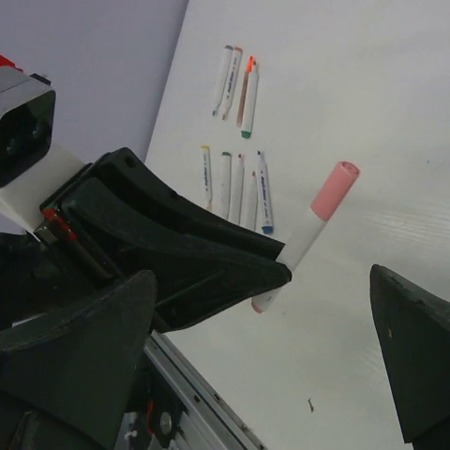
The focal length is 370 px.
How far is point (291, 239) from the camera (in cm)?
20.7
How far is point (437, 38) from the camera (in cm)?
31.6
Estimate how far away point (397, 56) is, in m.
0.345
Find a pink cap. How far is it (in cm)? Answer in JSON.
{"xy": [346, 172], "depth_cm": 18.0}
